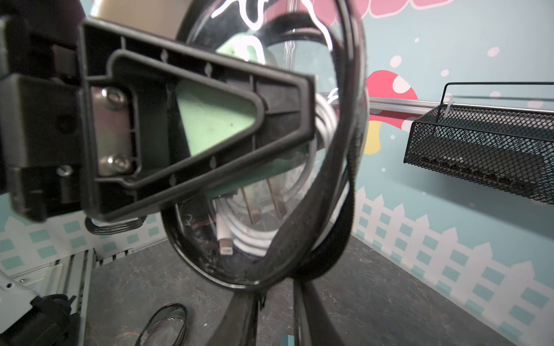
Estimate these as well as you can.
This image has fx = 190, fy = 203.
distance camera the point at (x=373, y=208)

About 0.648 meters.

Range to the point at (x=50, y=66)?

About 0.068 meters.

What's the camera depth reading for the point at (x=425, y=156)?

About 0.360 meters.

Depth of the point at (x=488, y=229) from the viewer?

About 0.437 meters.

